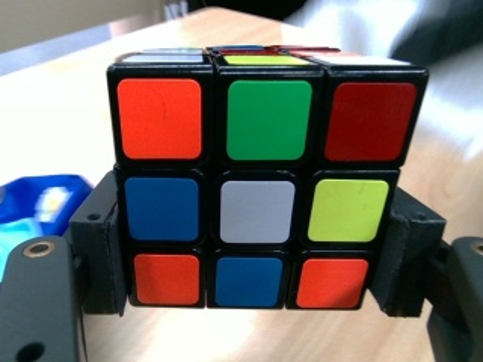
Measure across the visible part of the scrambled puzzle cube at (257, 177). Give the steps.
Physical size ~ 6.1 cm
Endpoints: (116, 177), (397, 177)
Size in the image = 397 - 116 = 281 px
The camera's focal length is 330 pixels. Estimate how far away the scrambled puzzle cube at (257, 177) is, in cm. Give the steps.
Depth = focal length * physical size / size in the image = 330 * 6.1 / 281 = 7.2 cm
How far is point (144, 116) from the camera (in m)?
0.065
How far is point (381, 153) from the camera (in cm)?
6.7
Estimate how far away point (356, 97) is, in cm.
6.2
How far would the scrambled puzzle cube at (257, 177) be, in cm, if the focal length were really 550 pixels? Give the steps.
Depth = focal length * physical size / size in the image = 550 * 6.1 / 281 = 11.9 cm
